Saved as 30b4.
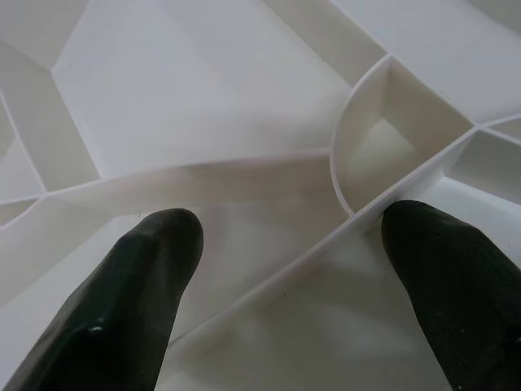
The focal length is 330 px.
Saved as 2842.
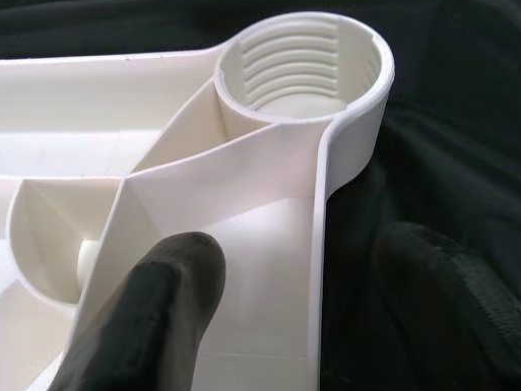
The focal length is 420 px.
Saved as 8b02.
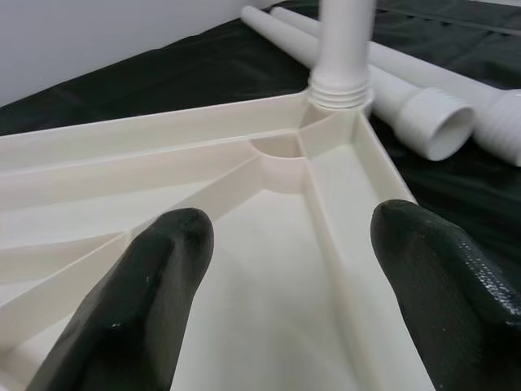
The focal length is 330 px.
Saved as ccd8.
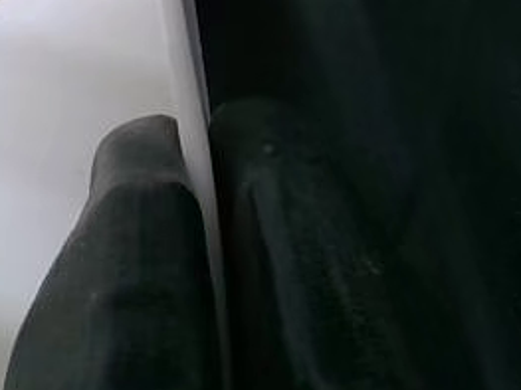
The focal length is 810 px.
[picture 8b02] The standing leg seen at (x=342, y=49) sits 24.8 cm from the camera.
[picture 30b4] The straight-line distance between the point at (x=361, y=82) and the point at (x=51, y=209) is 12.0 cm.
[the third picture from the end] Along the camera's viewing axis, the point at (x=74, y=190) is 14.2 cm out.
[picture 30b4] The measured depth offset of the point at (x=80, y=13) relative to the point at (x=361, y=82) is 11.0 cm.
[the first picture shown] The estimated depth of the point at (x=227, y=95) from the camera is 14.8 cm.
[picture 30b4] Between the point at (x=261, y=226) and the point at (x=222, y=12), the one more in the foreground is the point at (x=261, y=226).
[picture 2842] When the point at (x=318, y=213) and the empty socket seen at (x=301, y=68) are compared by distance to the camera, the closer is the point at (x=318, y=213).
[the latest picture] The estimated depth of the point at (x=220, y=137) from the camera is 7.8 cm.
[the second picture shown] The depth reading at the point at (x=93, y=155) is 17.9 cm.
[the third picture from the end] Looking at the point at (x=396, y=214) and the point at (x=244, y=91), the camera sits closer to the point at (x=396, y=214).
